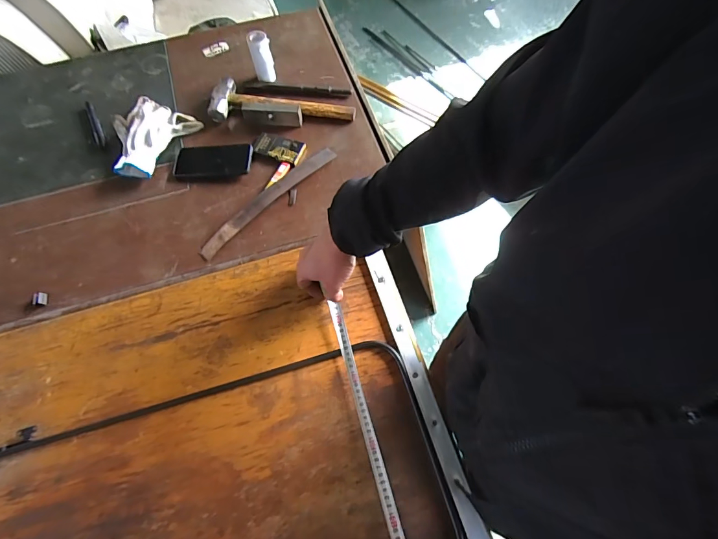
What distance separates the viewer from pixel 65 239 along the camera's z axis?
0.71 metres

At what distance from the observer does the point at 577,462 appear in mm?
233

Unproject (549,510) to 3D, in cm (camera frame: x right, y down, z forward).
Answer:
(13.2, 16.7, 25.8)

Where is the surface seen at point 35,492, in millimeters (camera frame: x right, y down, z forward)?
(-469, 323, 541)

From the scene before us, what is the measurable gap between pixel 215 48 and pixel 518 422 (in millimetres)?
1026

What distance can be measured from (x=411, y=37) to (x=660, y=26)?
2113 mm

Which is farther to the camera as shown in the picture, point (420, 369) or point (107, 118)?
point (107, 118)

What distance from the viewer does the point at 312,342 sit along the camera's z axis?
0.62 meters

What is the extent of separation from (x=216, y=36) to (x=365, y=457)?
100.5cm

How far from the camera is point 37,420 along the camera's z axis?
0.58m

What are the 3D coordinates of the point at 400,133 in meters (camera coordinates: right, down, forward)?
(0.194, -0.633, 1.733)

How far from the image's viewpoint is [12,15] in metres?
0.99

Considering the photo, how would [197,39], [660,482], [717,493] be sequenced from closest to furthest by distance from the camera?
[717,493] < [660,482] < [197,39]

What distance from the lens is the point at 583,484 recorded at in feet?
0.77

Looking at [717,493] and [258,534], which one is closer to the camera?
[717,493]

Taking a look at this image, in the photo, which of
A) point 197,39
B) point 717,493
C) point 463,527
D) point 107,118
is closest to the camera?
point 717,493

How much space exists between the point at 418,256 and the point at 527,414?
1082 millimetres

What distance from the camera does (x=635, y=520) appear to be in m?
0.21

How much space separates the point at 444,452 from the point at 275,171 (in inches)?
23.27

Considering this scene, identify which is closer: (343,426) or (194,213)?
(343,426)

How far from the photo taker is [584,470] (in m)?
0.23

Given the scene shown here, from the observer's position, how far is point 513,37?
199.4 cm

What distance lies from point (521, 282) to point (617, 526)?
15.3 cm
